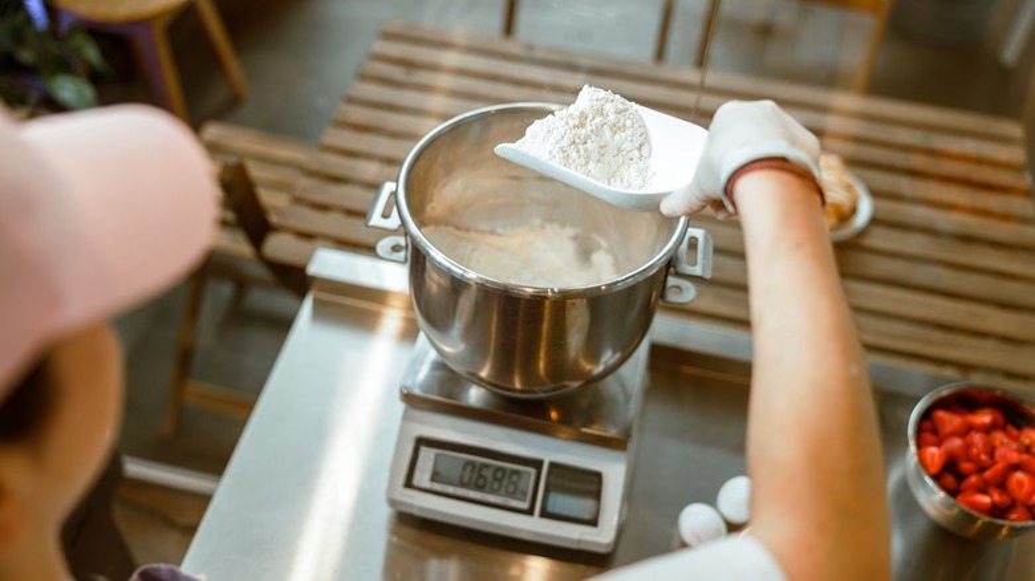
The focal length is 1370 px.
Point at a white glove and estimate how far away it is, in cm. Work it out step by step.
Location: (739, 150)
Endpoints: (661, 208), (792, 118)
Size in pixels = √((792 − 661)² + (208 − 118)²) = 159 px
Real size ≈ 11.7 cm
Depth = focal length × real size ÷ size in pixels = 1370 × 11.7 ÷ 159 = 100.8 cm
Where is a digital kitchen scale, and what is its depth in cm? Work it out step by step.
Location: (518, 454)
Endpoints: (396, 443), (629, 464)
Size in pixels = √((629 − 396)² + (464 − 443)²) = 234 px
Real size ≈ 20.9 cm
Depth = focal length × real size ÷ size in pixels = 1370 × 20.9 ÷ 234 = 122.4 cm
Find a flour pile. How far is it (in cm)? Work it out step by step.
Location: (595, 139)
Endpoints: (532, 124), (649, 155)
Size in pixels = √((649 − 532)² + (155 − 124)²) = 121 px
Real size ≈ 9.8 cm
Depth = focal length × real size ÷ size in pixels = 1370 × 9.8 ÷ 121 = 111.0 cm
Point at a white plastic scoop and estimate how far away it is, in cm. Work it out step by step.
Location: (662, 161)
Endpoints: (503, 158), (699, 155)
Size in pixels = √((699 − 503)² + (158 − 155)²) = 196 px
Real size ≈ 15.8 cm
Depth = focal length × real size ÷ size in pixels = 1370 × 15.8 ÷ 196 = 110.4 cm
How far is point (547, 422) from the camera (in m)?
1.22
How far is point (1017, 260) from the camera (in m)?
1.64
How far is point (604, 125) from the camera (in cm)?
110.8
